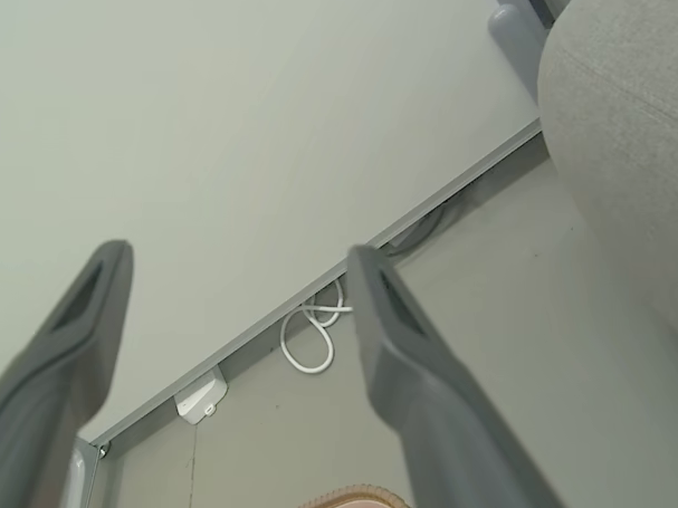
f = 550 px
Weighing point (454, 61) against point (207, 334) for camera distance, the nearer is point (454, 61).
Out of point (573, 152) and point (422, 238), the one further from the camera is point (422, 238).
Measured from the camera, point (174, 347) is 84.9 cm away.
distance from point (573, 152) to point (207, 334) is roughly 61.7 cm
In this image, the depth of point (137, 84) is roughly 60.9 cm.
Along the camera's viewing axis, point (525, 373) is 63.5 cm out.
